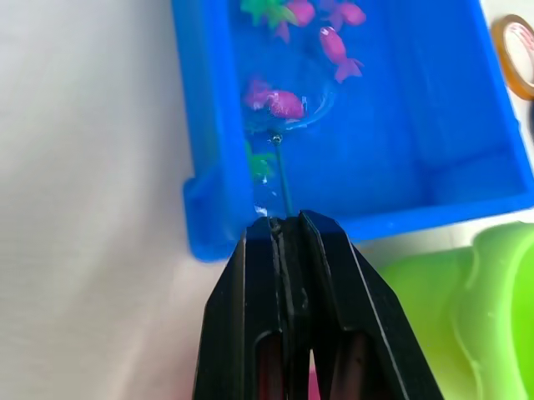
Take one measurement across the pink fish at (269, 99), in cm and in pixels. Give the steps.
Actual span: about 3.9 cm
Endpoints: (248, 91), (304, 113)
Span in pixels = sqrt((304 - 248)^2 + (113 - 91)^2) = 60 px
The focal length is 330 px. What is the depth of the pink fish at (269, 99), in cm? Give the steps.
Distance from the camera = focal length * actual span / span in pixels = 330 * 3.9 / 60 = 21.4 cm
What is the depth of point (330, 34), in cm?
23.4
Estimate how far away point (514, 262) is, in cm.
15.8
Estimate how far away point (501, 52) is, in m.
0.393
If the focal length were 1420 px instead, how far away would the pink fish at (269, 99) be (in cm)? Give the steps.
Distance from the camera = focal length * actual span / span in pixels = 1420 * 3.9 / 60 = 92.3 cm
